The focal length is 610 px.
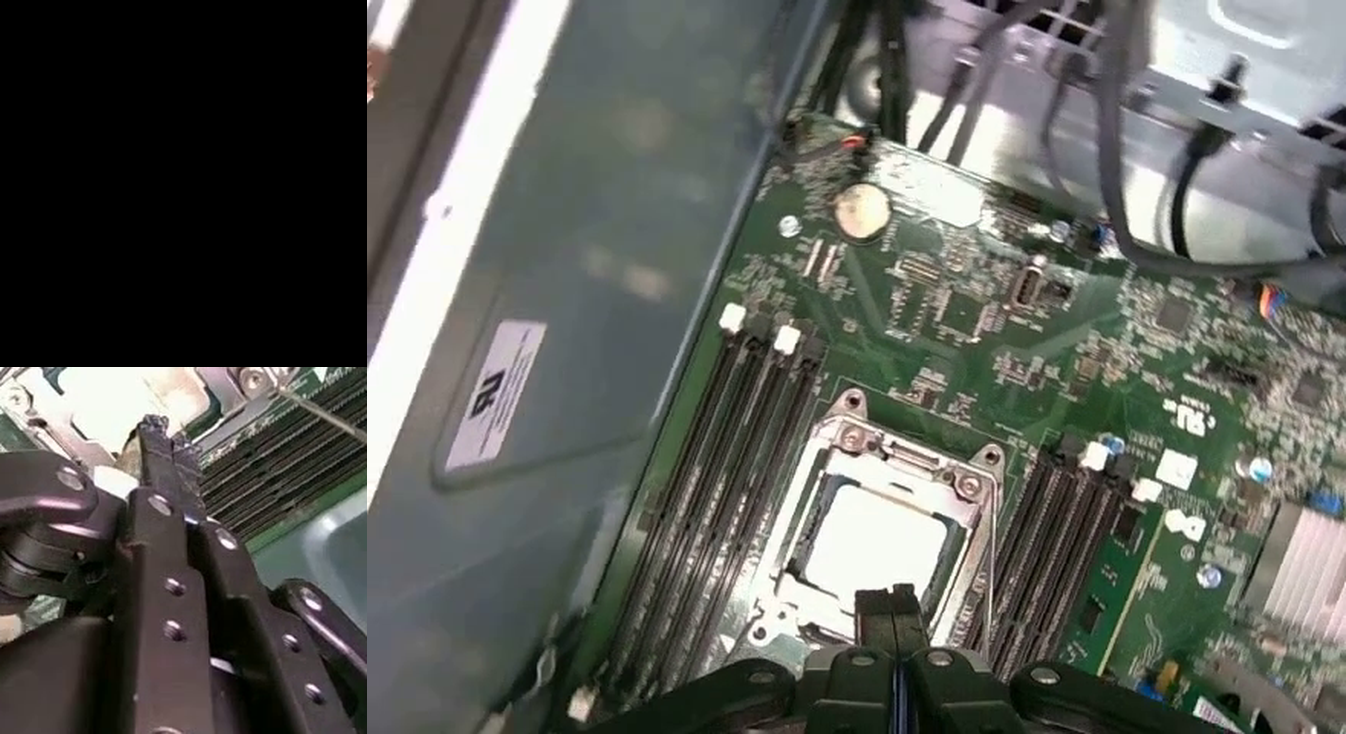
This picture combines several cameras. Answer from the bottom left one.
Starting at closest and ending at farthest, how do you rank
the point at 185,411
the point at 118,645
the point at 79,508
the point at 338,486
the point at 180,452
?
the point at 118,645
the point at 79,508
the point at 180,452
the point at 185,411
the point at 338,486

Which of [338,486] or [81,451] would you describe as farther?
[338,486]

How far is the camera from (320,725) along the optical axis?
3.18 inches

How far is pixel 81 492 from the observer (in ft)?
0.355

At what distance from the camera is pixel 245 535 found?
25.3cm

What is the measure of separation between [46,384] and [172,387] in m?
0.044

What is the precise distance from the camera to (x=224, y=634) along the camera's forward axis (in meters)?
0.103

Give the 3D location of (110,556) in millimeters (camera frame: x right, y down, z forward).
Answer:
(-14, 1, 113)

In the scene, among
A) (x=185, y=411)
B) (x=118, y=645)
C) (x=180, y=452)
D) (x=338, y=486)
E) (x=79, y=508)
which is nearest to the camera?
(x=118, y=645)

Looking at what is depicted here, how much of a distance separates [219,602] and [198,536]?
0.020 m

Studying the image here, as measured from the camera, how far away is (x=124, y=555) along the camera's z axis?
3.96 inches

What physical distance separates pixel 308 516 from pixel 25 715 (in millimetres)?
199

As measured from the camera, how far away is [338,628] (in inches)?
4.62

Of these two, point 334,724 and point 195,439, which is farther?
point 195,439

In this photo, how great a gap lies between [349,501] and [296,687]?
0.577 ft

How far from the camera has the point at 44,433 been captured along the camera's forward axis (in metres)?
0.212

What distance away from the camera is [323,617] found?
4.64 inches

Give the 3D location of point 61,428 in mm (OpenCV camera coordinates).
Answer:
(-43, -44, 211)

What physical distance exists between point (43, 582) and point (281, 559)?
0.514ft

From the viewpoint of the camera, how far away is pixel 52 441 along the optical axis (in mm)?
214

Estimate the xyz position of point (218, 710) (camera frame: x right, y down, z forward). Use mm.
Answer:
(5, 22, 86)

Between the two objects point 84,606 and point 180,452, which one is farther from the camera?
point 180,452
